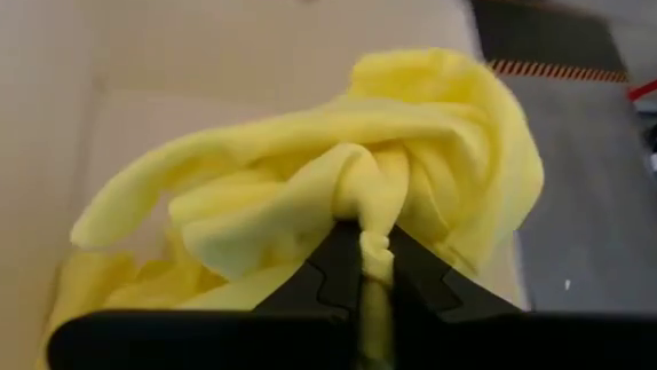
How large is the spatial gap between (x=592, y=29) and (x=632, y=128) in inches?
27.15

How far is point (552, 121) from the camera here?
1.914 metres

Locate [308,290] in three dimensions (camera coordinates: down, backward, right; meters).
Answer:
(0.018, -0.065, -0.004)

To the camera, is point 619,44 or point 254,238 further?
point 619,44

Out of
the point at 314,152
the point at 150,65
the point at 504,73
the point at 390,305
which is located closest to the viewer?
the point at 390,305

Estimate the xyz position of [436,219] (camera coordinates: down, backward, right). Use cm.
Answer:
(1.0, -11.0, 3.2)

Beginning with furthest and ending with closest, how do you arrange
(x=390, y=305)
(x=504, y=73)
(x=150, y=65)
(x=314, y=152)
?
1. (x=504, y=73)
2. (x=150, y=65)
3. (x=314, y=152)
4. (x=390, y=305)

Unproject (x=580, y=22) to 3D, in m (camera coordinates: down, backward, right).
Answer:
(-1.027, -2.315, 1.596)

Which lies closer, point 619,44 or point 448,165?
point 448,165

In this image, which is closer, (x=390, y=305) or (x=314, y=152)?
(x=390, y=305)

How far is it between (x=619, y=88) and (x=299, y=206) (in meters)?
2.894

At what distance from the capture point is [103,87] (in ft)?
1.165

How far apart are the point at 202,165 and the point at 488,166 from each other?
89mm

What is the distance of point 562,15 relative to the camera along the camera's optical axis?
7.388 feet

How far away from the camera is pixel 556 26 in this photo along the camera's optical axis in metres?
2.191

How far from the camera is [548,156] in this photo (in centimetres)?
182.4

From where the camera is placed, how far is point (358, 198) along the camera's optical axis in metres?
0.098

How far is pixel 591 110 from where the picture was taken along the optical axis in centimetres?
208.9

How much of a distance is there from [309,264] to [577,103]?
2461 mm

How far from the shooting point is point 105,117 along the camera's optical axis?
35.4cm

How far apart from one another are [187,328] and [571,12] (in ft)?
9.719

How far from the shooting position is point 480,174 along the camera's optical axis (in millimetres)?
110
